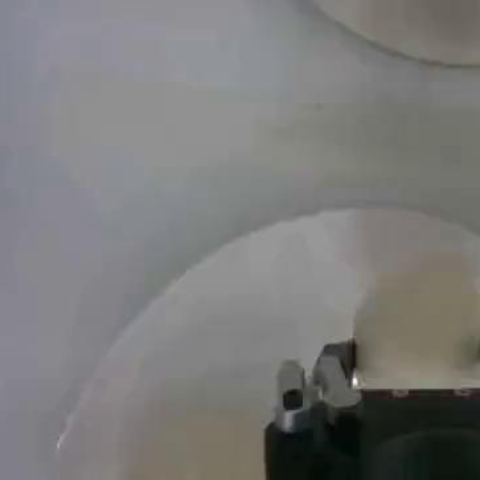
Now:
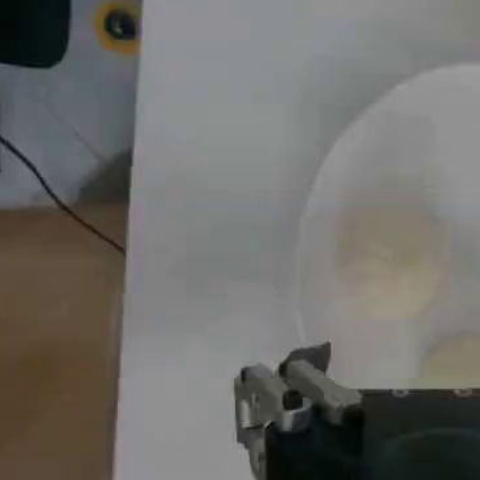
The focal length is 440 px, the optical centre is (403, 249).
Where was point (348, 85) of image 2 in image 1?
[157, 240]
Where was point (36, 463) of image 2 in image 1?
out of view
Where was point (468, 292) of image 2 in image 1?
out of view
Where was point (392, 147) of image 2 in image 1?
[214, 322]
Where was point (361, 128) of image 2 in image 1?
[165, 304]
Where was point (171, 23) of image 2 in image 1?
out of view
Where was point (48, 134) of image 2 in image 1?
out of view
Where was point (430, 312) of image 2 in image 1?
out of view
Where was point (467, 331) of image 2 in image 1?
out of view
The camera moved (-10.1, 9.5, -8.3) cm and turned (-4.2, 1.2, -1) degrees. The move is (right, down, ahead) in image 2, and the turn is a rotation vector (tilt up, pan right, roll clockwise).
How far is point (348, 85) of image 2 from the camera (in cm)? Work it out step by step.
In image 1: (157, 240)
Lens distortion: small
Without the rotation = (157, 240) rotated by (4.2, -1.2, 1) degrees = (144, 203)
Disparity in x = 144 - 348 = -204 px
Pixels from centre = 144 - 403 = -259 px
Depth = (focal length * move right - pixels from centre * move ahead) / disparity = (440 * (-10.1) - (-259) * (-8.3)) / (-204) = (-4444 - 2149.7) / (-204) = -6593.7 / (-204) = 32.3 cm
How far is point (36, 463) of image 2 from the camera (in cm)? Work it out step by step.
In image 1: out of view, so can't triangulate
Depth by eye: about 78.0 cm
